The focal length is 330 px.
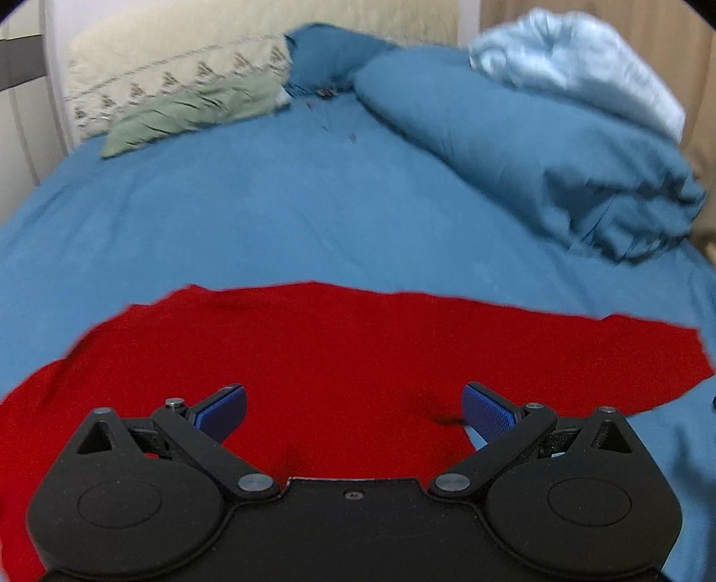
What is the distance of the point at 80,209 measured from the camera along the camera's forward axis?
495 mm

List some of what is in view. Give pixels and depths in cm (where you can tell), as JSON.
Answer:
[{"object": "red garment", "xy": [340, 354], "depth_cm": 25.9}, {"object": "green cushion", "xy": [193, 112], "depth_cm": 84.3}, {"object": "blue bed sheet", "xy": [278, 215], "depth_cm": 42.7}, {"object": "pale blue cloth", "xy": [582, 58]}, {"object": "bunched blue duvet", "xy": [537, 148], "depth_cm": 33.2}]

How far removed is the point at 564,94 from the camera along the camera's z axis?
34.0cm

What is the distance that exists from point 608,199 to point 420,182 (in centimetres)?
29.2

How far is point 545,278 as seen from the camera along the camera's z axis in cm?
32.2

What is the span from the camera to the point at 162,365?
24.4 centimetres

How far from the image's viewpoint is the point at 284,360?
0.253 meters

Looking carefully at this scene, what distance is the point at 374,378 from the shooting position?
0.241m

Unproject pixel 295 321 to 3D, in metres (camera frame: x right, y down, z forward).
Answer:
(-0.050, 0.019, 0.286)

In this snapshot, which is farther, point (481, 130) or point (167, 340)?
point (481, 130)

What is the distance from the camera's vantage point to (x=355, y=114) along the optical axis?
836 mm

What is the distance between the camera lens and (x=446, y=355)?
0.255 meters

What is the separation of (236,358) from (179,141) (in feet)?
2.739

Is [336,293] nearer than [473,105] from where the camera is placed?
Yes

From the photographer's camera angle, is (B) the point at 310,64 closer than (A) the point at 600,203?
No

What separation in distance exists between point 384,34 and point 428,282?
1432 mm

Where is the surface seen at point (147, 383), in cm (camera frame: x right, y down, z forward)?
(-17.1, 7.0, 23.0)

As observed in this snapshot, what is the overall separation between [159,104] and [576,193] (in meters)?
1.211
